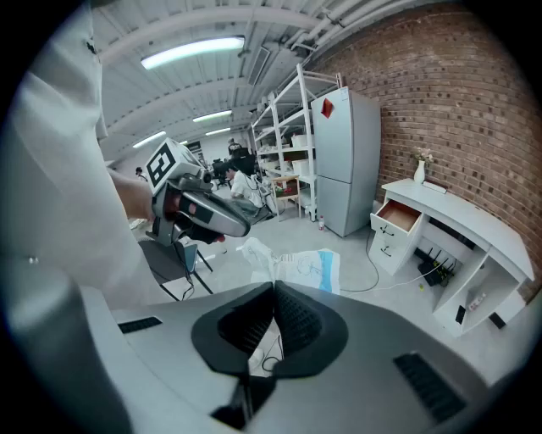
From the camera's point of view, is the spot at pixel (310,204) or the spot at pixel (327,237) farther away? Probably the spot at pixel (310,204).
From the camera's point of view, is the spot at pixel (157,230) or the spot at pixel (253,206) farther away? Probably the spot at pixel (253,206).
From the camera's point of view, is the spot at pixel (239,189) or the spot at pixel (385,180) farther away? Probably the spot at pixel (239,189).
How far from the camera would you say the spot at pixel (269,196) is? Maybe 2.35 m.
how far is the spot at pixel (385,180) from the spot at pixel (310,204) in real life roughly 1.18 m
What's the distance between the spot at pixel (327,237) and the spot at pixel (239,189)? Straight line: 1.52 m.
